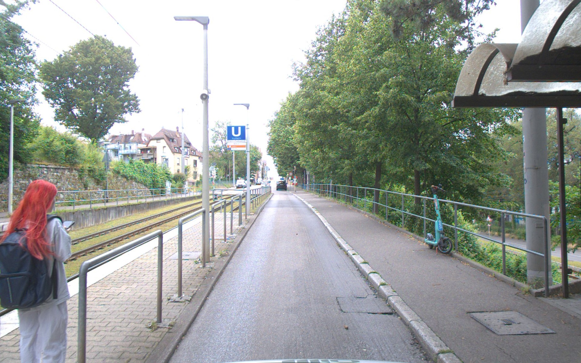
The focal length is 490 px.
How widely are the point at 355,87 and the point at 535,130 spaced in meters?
7.07

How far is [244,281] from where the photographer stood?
746cm

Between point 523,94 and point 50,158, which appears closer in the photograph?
point 523,94

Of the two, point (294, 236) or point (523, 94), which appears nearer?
point (523, 94)

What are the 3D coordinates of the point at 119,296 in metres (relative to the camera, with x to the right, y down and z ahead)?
(-2.24, 1.44, 6.24)

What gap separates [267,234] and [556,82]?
9.57m

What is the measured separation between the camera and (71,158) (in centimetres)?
2954

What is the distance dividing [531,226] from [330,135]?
47.4ft

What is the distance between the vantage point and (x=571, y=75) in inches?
171

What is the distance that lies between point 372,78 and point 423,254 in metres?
6.08

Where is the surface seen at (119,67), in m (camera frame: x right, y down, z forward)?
(-16.59, -10.01, 46.28)

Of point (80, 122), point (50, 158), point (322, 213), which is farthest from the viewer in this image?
point (80, 122)

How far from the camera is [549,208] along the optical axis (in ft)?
25.0

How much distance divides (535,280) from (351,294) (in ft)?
10.6

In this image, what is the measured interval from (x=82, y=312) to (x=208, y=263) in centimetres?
549

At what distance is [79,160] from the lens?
98.3 feet

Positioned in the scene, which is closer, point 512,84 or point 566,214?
point 512,84

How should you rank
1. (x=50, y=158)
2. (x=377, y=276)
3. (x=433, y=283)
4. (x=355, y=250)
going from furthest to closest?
(x=50, y=158) > (x=355, y=250) > (x=377, y=276) > (x=433, y=283)

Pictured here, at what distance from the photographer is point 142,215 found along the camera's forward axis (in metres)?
31.8

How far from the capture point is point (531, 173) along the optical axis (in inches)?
310

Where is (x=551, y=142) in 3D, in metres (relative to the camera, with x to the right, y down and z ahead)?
(4.15, -0.56, 7.92)

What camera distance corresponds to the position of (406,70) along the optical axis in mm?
13795

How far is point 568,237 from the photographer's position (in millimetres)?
5857
